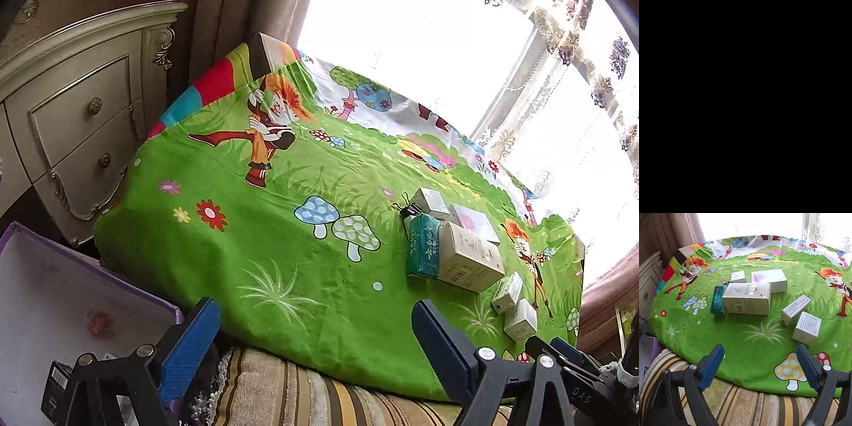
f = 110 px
Question: Which is nearer in depth, the green cartoon blanket at pixel x=755, y=346 or the spot at x=773, y=385?
Answer: The spot at x=773, y=385.

Question: Which is nearer in depth, the big beige carton at pixel x=747, y=299 or the spot at x=728, y=384?
Answer: The spot at x=728, y=384.

Question: Which is nearer in depth, the spot at x=817, y=369 or the spot at x=776, y=291?
Answer: The spot at x=817, y=369.

Question: Which is nearer in depth, the spot at x=830, y=306 or the spot at x=777, y=404?
Answer: The spot at x=777, y=404.

Question: Depth of the spot at x=783, y=351 from the viewer? Roughly is fine.
Answer: About 19cm.

Question: how far away is the big beige carton at pixel x=747, y=299 from the green cartoon blanket at pixel x=755, y=346
Roughly is fine.
Answer: About 9cm.

